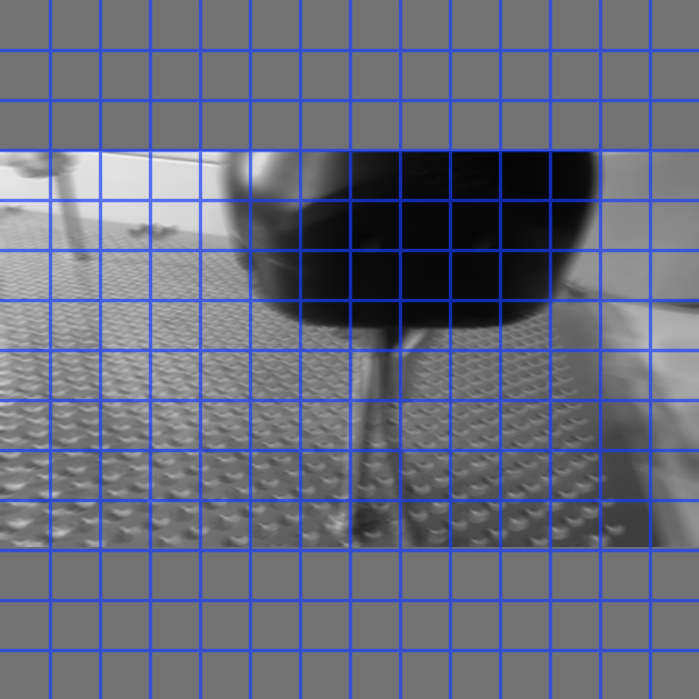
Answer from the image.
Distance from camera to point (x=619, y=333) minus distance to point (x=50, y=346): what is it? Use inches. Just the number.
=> 4.4
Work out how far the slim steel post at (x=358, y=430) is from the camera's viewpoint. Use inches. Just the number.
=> 8.8
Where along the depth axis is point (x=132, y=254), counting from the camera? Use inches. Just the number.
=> 23.2
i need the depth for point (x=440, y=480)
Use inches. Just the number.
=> 11.2
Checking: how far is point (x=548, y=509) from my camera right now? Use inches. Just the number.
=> 10.5
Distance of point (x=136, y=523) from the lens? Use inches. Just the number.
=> 9.4
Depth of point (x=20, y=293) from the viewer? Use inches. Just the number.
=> 18.3
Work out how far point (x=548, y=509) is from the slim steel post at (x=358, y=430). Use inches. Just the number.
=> 4.7
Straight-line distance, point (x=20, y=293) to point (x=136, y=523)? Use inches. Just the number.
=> 13.2
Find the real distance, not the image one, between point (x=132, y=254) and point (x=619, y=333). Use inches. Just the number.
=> 21.2
